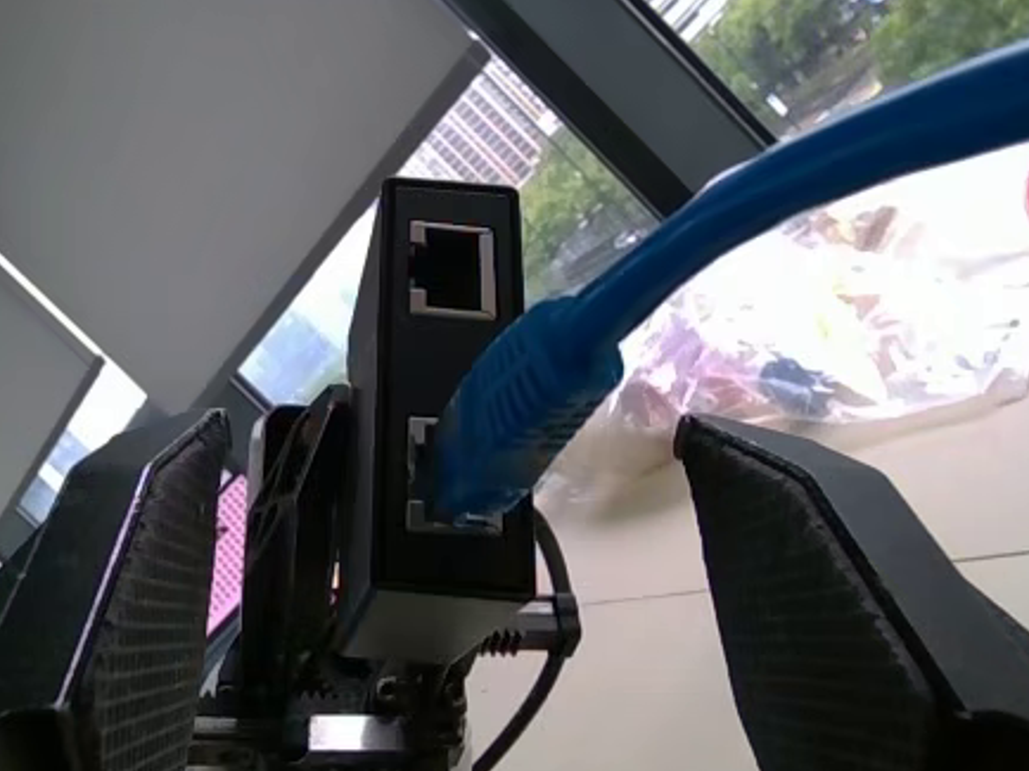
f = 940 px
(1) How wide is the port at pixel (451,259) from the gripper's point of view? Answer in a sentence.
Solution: The real width of the port at pixel (451,259) is roughly 12 millimetres.
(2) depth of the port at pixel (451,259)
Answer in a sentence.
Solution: Relative to the camera, the port at pixel (451,259) sits at a depth of 130 millimetres.
